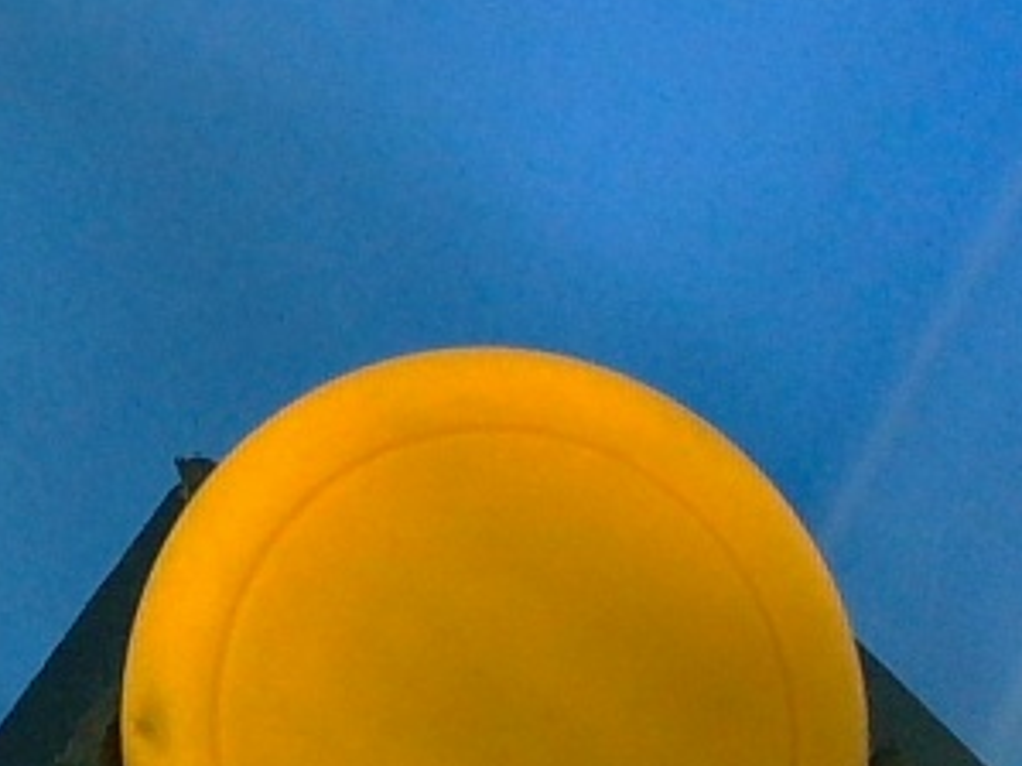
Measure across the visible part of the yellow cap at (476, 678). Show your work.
Physical size: about 3.6 cm
Edge pixels: (128, 678), (859, 678)
Size in pixels = 859 - 128 = 731 px
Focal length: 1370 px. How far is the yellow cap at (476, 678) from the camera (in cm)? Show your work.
Distance = focal length * physical size / size in pixels = 1370 * 3.6 / 731 = 6.7 cm
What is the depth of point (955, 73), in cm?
16.6
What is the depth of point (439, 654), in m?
0.07
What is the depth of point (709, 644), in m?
0.07
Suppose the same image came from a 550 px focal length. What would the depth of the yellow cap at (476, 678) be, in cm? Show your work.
Distance = focal length * physical size / size in pixels = 550 * 3.6 / 731 = 2.7 cm
